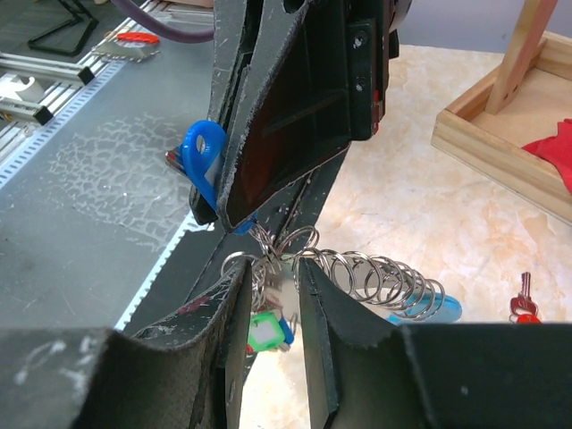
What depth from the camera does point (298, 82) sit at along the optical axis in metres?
0.139

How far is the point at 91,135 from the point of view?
59.8cm

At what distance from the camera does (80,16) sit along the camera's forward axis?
267.7 cm

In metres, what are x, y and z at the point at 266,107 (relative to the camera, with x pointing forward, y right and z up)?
(0.122, -0.007, 0.038)

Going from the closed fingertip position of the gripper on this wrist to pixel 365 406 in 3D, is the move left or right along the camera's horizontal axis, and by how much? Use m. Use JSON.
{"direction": "right", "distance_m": 0.017}

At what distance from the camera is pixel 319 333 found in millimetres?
95

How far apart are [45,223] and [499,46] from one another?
2.527 ft

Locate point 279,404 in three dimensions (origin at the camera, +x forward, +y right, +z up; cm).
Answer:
(33.7, -0.6, -18.1)

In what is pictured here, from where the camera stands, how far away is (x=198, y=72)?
654 millimetres

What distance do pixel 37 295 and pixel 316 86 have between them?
18.25 inches

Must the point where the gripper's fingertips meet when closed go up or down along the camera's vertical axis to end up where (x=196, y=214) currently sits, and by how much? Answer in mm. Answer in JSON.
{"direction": "up", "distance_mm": 21}

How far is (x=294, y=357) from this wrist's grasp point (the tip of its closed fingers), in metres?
0.244

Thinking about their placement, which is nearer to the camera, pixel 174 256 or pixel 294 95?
pixel 294 95

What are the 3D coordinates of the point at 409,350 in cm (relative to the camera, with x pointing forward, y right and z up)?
(4.2, 1.5, -1.6)

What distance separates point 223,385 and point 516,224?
17.06 inches

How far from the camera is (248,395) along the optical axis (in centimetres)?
34.6

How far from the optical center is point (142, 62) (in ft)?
2.303

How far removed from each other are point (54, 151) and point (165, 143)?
8.05 inches

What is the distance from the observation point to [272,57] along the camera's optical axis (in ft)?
0.382

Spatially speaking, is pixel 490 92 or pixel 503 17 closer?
pixel 490 92

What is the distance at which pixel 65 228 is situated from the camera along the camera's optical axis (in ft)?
1.616

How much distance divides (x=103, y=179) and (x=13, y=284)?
0.604ft

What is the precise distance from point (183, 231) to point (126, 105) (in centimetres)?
31.8

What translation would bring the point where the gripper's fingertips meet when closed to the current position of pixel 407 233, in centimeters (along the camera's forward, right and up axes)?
(26.6, 14.8, 0.1)

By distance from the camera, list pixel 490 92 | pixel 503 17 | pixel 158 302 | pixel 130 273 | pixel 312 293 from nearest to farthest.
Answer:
pixel 312 293
pixel 158 302
pixel 130 273
pixel 490 92
pixel 503 17

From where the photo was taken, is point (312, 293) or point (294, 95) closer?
point (312, 293)

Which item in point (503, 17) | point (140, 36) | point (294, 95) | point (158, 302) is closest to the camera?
point (294, 95)
